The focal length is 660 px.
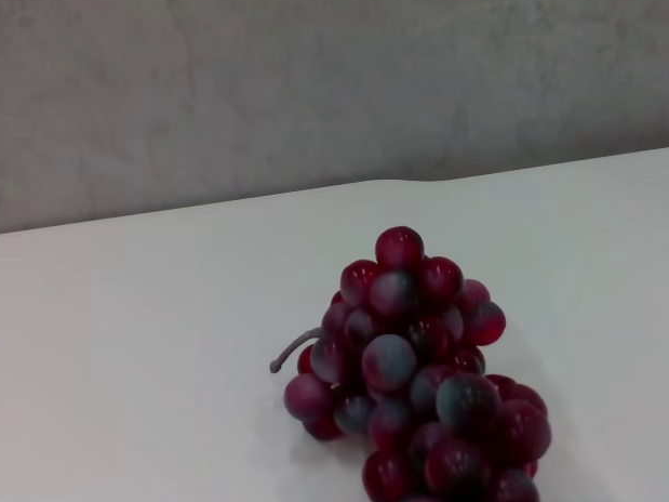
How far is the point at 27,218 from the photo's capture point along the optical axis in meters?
0.504

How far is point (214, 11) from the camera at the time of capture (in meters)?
0.449

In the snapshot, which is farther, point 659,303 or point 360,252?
point 360,252

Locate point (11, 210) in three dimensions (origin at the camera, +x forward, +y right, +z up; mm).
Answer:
(500, -244, 31)

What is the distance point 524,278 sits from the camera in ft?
1.155

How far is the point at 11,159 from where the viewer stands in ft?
1.581

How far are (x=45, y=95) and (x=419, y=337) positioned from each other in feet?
1.180

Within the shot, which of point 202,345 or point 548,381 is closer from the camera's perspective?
point 548,381

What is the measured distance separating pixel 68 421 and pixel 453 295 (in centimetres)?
18.2

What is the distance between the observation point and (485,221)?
1.381 feet

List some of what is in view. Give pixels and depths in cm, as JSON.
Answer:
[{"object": "grape", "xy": [419, 371], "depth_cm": 22.1}]

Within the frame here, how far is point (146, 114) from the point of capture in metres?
0.476

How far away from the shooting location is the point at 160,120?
0.479 metres

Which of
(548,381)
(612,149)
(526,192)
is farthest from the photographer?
(612,149)

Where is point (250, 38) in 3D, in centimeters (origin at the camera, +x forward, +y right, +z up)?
(45.9, -5.8, 14.7)

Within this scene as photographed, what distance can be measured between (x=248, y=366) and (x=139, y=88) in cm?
24.9

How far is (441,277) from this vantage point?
22.8 centimetres

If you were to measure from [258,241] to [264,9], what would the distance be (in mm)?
159
